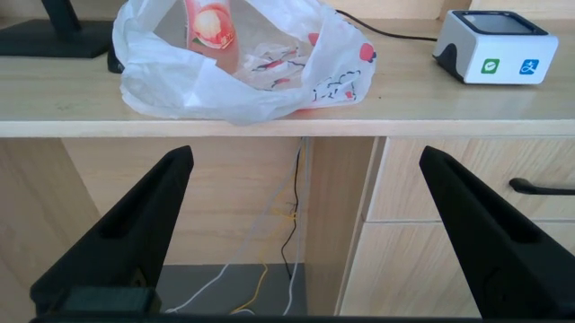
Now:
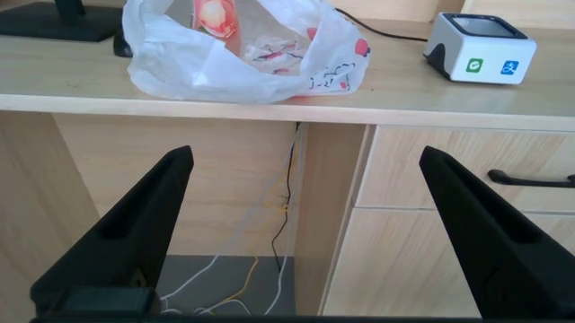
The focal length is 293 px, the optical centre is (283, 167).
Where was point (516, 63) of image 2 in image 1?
[536, 61]
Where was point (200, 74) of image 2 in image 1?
[192, 95]
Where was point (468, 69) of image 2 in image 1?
[483, 70]
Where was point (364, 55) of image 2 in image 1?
[369, 60]
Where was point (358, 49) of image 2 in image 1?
[363, 55]
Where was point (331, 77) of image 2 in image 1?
[336, 87]
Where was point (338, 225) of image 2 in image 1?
[348, 239]
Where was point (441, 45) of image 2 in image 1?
[452, 45]
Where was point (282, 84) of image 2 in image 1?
[282, 101]
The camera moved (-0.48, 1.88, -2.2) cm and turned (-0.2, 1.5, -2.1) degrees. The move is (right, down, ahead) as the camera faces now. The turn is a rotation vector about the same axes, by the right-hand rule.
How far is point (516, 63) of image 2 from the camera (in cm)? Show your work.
In image 1: (536, 61)
Lens distortion: too large to triangulate
Estimated depth ≈ 37.5 cm
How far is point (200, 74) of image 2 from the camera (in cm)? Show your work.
In image 1: (192, 95)
Lens distortion: small
Corrected for the turn = (192, 95) rotated by (0.2, -1.5, 2.1) degrees = (186, 90)
Parallax in y = 90 - 74 = 16 px
Pixels from centre = 90 - 167 = -77 px
Depth = (focal length * move down - pixels from centre * move ahead) / parallax = (293 * 1.88 - (-77) * (-2.2)) / 16 = (550.84 - 169.4) / 16 = 381.44 / 16 = 23.8 cm
